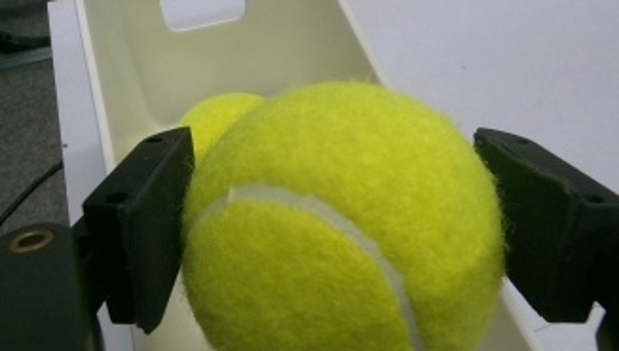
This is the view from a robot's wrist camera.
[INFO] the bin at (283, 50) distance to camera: 9.2 in.
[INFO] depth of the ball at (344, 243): 2.7 in.
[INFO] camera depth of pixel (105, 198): 3.0 in.
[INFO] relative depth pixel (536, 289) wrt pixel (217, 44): -5.5 in.
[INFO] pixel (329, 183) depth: 2.7 in.
